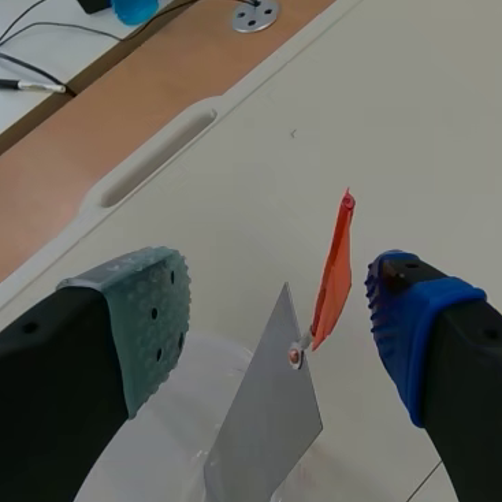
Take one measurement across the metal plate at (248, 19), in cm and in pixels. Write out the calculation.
Physical size ≈ 7.3 cm
Edges: (233, 23), (279, 7)
Apparent size = √((279 - 233)² + (23 - 7)²) = 49 px
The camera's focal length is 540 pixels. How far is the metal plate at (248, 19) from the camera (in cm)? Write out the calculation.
Distance = focal length × physical size / apparent size = 540 × 7.3 / 49 = 80.4 cm
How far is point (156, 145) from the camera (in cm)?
39.4
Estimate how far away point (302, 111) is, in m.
0.365
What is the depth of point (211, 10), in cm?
82.0
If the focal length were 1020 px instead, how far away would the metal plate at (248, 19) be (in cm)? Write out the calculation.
Distance = focal length × physical size / apparent size = 1020 × 7.3 / 49 = 152.0 cm
